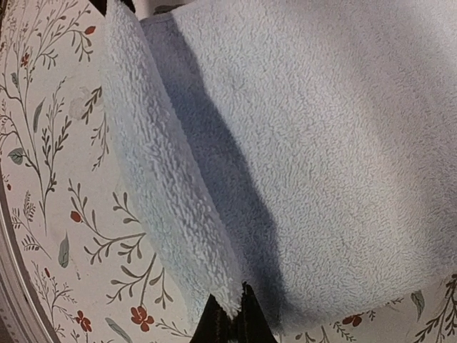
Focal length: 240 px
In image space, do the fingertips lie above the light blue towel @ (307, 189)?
No.

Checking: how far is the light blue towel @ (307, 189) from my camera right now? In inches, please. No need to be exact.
Looks like 4 in.

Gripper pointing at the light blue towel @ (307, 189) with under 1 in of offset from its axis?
no

